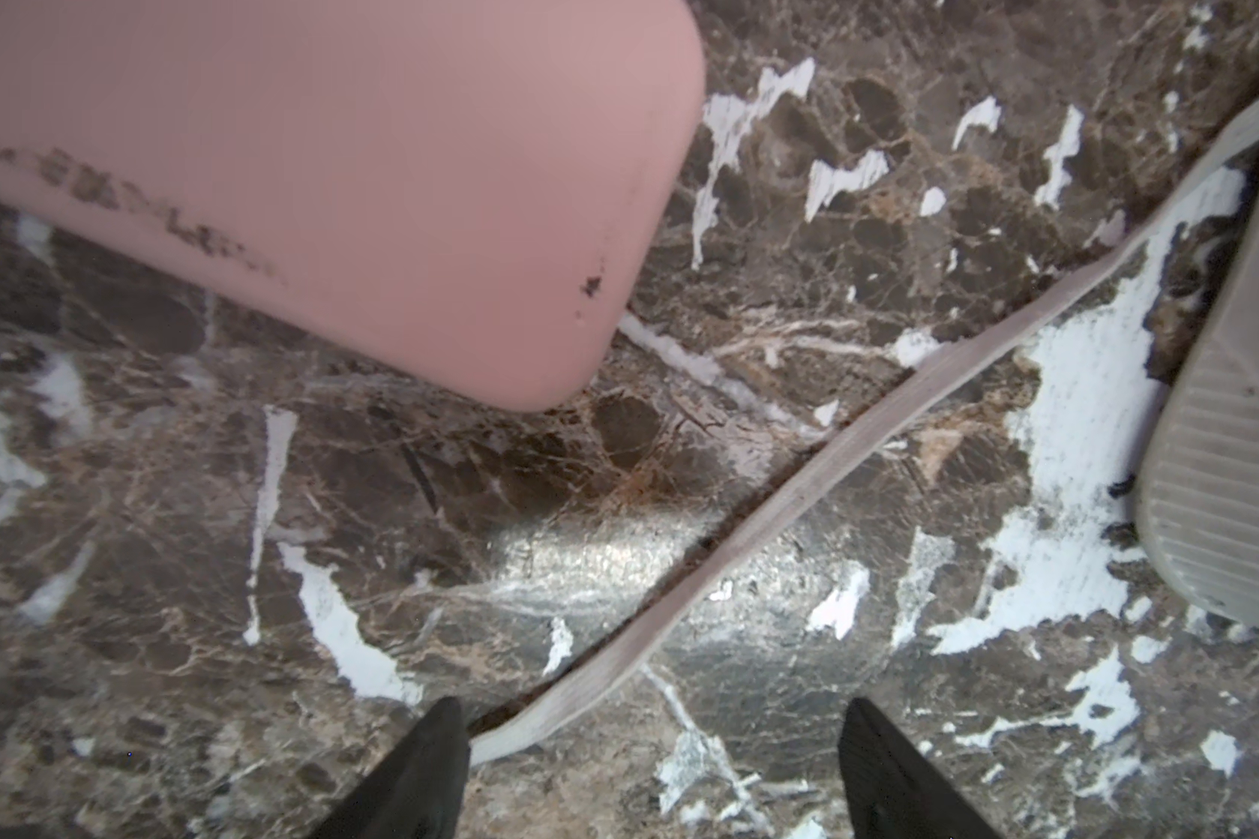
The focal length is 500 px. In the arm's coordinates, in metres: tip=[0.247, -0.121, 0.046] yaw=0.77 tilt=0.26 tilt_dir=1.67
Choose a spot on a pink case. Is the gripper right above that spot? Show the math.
Pink case: at (400, 166)
Spot straight below the gripper: (617, 602)
Gap right in the image ≈ -0.033 m
Gap up in the image ≈ 0.091 m
Image right, in the arm's axes = (cos(yaw), sin(yaw)) = (cos(0.77), sin(0.77)) = (0.718, 0.696)
Image up, in the arm's axes = (-sin(yaw), cos(yaw)) = (-0.696, 0.718)
Move = gap right × image right + gap up × image up = -0.033 × (0.718, 0.696) + 0.091 × (-0.696, 0.718) = (-0.087, 0.042) m
New position = tip + move = (0.247, -0.121) + (-0.087, 0.042) = (0.160, -0.079) m
Length of the move = √((-0.087)² + 0.042²) = 0.097 m
Lined up (within 0.02 m)? 0.097 ≥ 0.02, so no
